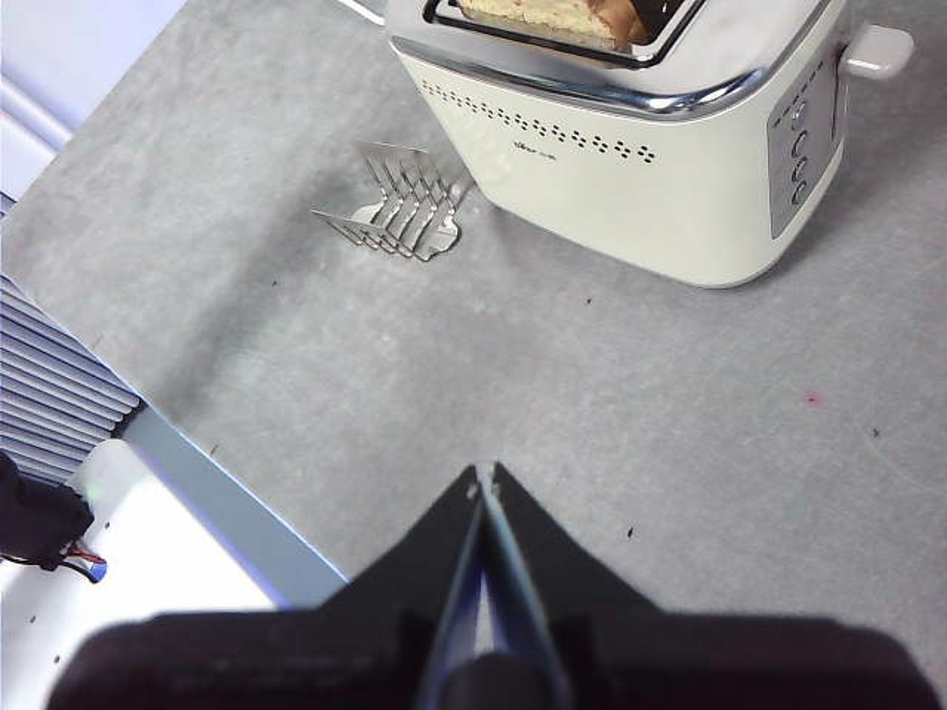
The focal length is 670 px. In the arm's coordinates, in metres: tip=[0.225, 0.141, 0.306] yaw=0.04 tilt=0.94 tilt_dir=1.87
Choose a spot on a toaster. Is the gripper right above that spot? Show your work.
Toaster: pixel (678, 154)
Where the gripper would land: (659, 669)
Error right in the image ≈ 0.050 m
Error up in the image ≈ 0.209 m
Image right, in the arm's axes = (cos(yaw), sin(yaw)) = (cos(0.04), sin(0.04)) = (0.999, 0.040)
Image up, in the arm's axes = (-sin(yaw), cos(yaw)) = (-0.040, 0.999)
Move = error right * image right + error up * image up = 0.050 * (0.999, 0.040) + 0.209 * (-0.040, 0.999) = (0.042, 0.211) m
Target = tip + move = (0.225, 0.141) + (0.042, 0.211) = (0.267, 0.352) m
Length of the move = sqrt(0.042^2 + 0.211^2) = 0.215 m
Lined up (within 0.02 m)? 0.215 >= 0.02, so no
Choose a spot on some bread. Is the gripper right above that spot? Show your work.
Bread: pixel (594, 22)
Where the gripper would land: (659, 669)
Error right in the image ≈ 0.022 m (measured in the arm's xy plane; from this camera angle, the point appears left of the landing spot)
Error up in the image ≈ 0.268 m
Image right, in the arm's axes = (cos(yaw), sin(yaw)) = (cos(0.04), sin(0.04)) = (0.999, 0.040)
Image up, in the arm's axes = (-sin(yaw), cos(yaw)) = (-0.040, 0.999)
Move = error right * image right + error up * image up = 0.022 * (0.999, 0.040) + 0.268 * (-0.040, 0.999) = (0.011, 0.269) m
Target = tip + move = (0.225, 0.141) + (0.011, 0.269) = (0.236, 0.410) m
Length of the move = sqrt(0.011^2 + 0.269^2) = 0.269 m
Lined up (within 0.02 m)? 0.269 >= 0.02, so no
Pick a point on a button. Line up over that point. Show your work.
Button: pixel (801, 111)
Where the gripper would land: (659, 669)
Error right in the image ≈ 0.111 m
Error up in the image ≈ 0.234 m
Image right, in the arm's axes = (cos(yaw), sin(yaw)) = (cos(0.04), sin(0.04)) = (0.999, 0.040)
Image up, in the arm's axes = (-sin(yaw), cos(yaw)) = (-0.040, 0.999)
Move = error right * image right + error up * image up = 0.111 * (0.999, 0.040) + 0.234 * (-0.040, 0.999) = (0.102, 0.238) m
Target = tip + move = (0.225, 0.141) + (0.102, 0.238) = (0.327, 0.379) m
Length of the move = sqrt(0.102^2 + 0.238^2) = 0.259 m
Lined up before the move (within 0.02 m)? 0.259 >= 0.02, so no
